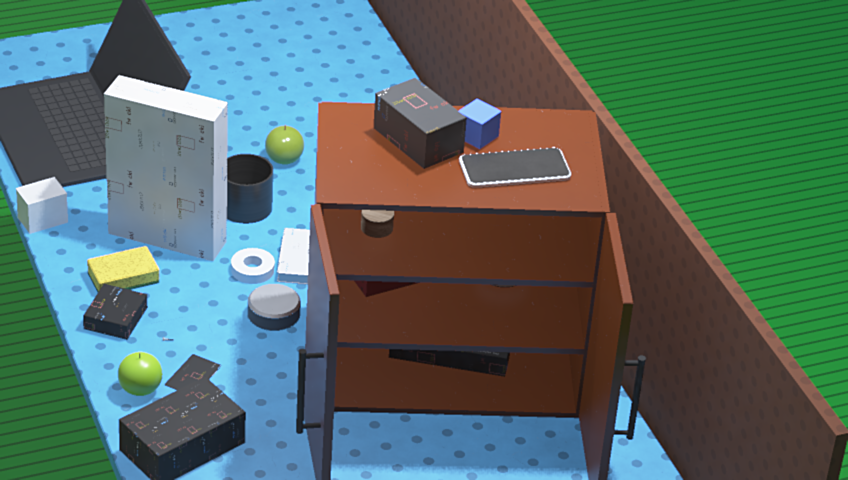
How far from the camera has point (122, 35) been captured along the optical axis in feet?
13.76

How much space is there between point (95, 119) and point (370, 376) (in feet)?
2.69

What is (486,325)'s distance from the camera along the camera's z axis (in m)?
3.57

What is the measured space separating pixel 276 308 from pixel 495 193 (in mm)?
509

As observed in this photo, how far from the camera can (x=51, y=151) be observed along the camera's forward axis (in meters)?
4.08

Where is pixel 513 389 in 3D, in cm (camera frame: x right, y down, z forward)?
(13.9, 23.2, 365.9)

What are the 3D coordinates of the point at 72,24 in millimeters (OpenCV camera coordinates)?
(-863, -529, 5780)

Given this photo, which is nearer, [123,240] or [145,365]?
[145,365]

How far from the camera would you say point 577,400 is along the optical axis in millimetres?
3608

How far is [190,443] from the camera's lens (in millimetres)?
3453

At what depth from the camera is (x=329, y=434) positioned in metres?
3.36

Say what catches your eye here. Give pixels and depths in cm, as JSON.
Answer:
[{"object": "cylinder", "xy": [377, 223], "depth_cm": 350.0}, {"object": "phone", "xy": [514, 167], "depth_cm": 344.3}]

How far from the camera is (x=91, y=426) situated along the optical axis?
465.1cm

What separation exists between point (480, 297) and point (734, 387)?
472mm

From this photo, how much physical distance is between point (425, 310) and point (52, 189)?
72.1 cm

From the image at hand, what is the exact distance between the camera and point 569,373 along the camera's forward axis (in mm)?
3697

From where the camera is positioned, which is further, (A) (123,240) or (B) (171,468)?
(A) (123,240)

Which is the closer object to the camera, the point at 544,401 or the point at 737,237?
the point at 544,401
